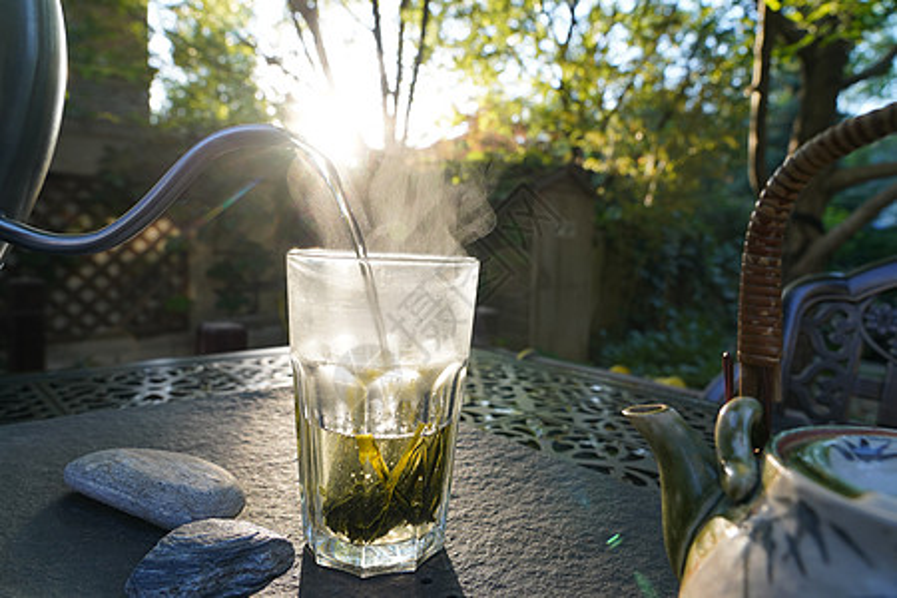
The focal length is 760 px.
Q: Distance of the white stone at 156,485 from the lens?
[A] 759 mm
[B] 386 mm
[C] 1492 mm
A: [B]
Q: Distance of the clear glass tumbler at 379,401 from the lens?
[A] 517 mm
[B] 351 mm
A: [B]
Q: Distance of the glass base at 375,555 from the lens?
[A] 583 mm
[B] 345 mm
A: [B]
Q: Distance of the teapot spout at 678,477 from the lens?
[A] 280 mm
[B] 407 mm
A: [A]
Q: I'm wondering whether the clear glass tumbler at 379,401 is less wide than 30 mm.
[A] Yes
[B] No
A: [B]
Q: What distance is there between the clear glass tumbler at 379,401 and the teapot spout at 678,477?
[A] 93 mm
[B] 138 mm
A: [B]
